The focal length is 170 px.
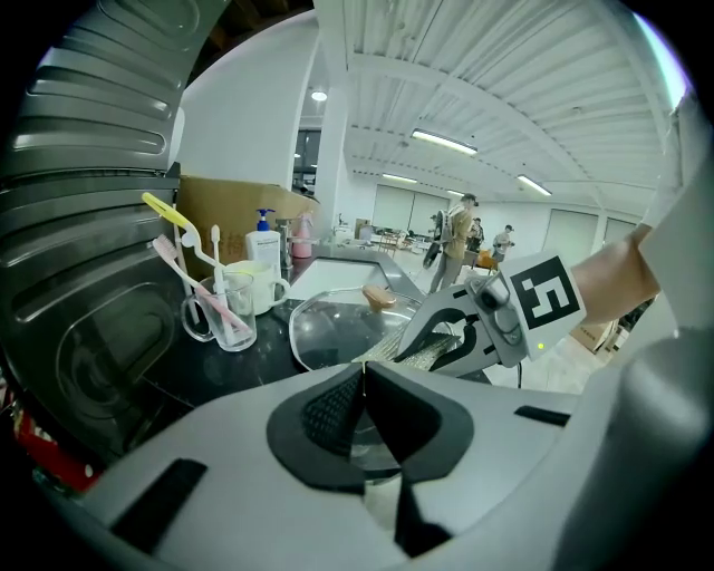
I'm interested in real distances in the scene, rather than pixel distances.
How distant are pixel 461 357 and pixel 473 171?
17.901 ft

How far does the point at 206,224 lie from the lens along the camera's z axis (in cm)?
50.3

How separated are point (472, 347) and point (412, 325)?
2.76 inches

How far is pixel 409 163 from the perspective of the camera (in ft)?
13.599

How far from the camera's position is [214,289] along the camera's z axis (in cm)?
20.6

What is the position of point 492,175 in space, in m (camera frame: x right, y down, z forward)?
(3.549, -2.861, 3.381)

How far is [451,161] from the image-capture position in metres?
3.418

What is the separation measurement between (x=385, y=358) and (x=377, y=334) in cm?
10.4

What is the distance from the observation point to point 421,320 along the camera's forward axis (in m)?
0.182

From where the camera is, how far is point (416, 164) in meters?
4.125

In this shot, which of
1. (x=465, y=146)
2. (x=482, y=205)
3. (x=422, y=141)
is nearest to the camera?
(x=465, y=146)

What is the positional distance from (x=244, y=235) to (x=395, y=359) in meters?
0.641

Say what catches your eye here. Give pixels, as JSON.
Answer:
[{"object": "ribbed grey appliance", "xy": [100, 222]}]

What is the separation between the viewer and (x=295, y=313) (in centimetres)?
30.3

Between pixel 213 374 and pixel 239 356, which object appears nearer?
pixel 213 374

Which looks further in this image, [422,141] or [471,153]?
[422,141]

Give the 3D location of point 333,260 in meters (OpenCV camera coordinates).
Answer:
(-0.130, -0.105, 0.803)

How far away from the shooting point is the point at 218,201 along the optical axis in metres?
0.480
